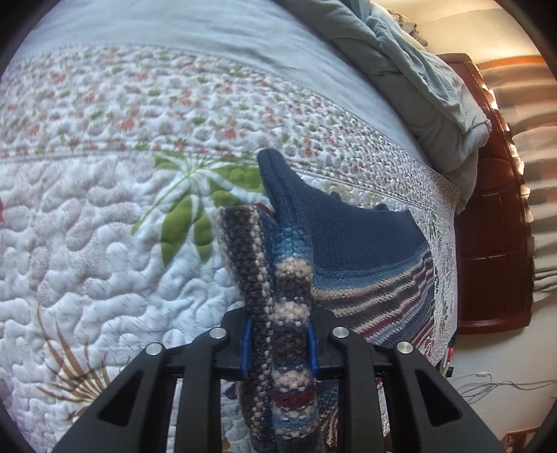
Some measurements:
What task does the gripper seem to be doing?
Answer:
It seems to be handling or folding a piece of knitted clothing on a bed.
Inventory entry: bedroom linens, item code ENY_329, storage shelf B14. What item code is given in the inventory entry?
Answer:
The item code given is ENY_329.
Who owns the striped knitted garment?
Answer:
The photo doesn't show who owns it, so I can't tell.
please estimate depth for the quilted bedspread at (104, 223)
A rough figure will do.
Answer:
About 11 cm.
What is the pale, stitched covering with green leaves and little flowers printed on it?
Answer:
It is a quilted bedspread.
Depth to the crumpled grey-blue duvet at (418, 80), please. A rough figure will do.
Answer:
About 39 cm.
